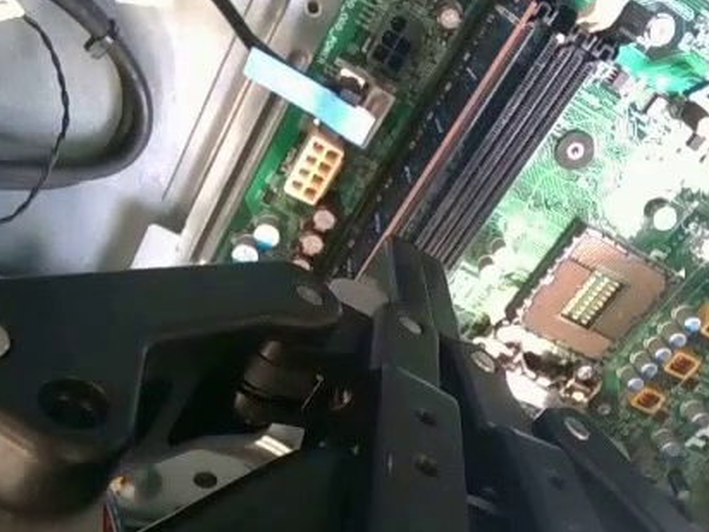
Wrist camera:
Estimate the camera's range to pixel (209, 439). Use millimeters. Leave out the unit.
100
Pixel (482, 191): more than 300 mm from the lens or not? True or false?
False
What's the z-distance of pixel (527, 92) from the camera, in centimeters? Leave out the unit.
18.9
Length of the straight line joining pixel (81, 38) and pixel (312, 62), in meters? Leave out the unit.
0.067
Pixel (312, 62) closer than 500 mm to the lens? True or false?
True
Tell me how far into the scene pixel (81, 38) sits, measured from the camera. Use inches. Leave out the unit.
7.8
